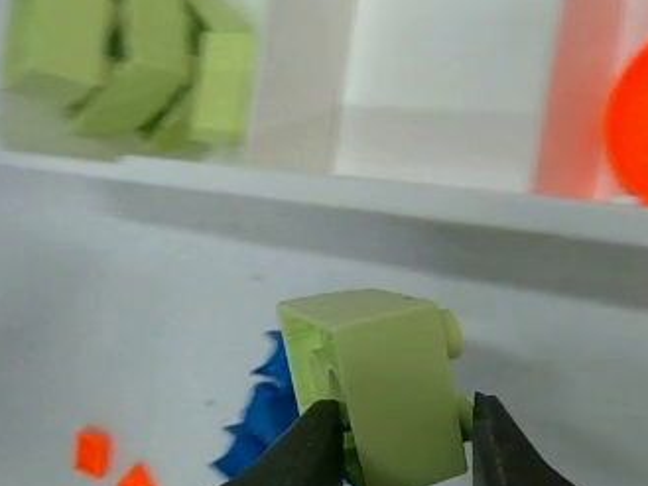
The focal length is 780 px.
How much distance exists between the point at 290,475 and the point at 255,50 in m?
0.144

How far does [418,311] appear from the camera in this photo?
5.21 inches

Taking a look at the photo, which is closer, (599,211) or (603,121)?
(599,211)

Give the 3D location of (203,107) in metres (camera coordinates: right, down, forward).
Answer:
(-0.034, -0.039, 0.237)

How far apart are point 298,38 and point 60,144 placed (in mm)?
93

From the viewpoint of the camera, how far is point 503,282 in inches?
8.29

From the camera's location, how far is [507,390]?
0.677ft

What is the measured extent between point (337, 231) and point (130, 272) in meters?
0.101

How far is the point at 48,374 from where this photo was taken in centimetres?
34.1

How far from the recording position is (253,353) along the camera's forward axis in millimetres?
268

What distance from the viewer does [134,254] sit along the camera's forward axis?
31.1cm

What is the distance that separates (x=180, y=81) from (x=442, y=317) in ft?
0.485

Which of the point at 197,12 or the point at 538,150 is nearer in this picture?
the point at 538,150

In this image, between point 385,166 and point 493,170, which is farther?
point 385,166

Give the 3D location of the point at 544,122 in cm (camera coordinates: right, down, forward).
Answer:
(4.6, -2.5, 16.2)

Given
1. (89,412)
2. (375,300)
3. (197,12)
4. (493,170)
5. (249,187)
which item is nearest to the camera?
(375,300)

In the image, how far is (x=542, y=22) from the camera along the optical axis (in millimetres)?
206

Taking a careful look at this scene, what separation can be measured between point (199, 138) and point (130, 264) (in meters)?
0.092

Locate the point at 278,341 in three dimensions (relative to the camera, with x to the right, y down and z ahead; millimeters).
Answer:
(-14, 32, 257)

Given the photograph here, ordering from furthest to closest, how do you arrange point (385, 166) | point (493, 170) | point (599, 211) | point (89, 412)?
point (89, 412) > point (385, 166) > point (493, 170) > point (599, 211)

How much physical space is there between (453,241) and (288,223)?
0.063 metres

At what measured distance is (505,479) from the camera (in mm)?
96

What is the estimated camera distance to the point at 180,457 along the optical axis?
0.286m
